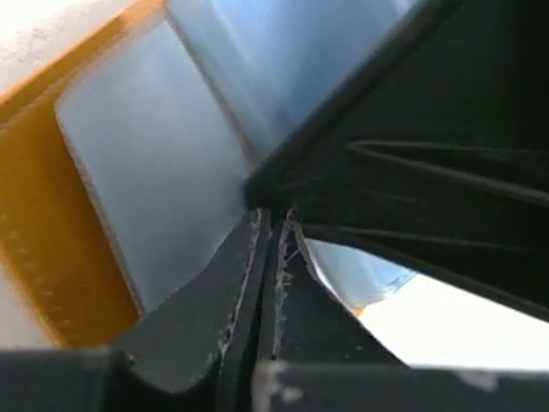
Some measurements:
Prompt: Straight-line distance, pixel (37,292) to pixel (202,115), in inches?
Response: Around 2.1 in

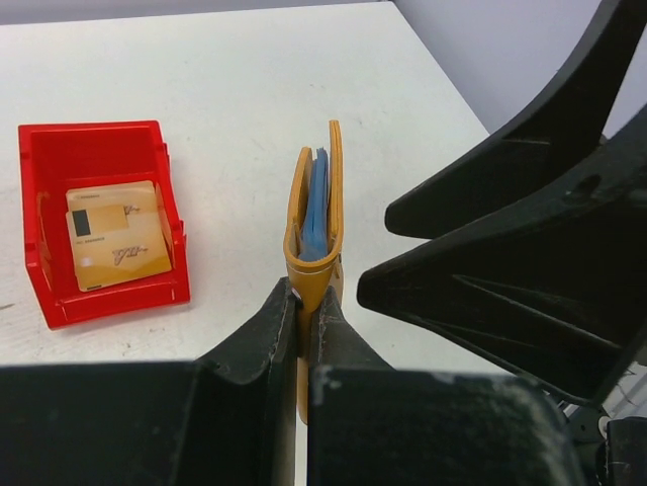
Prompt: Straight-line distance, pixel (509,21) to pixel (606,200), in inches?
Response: Around 26.6 in

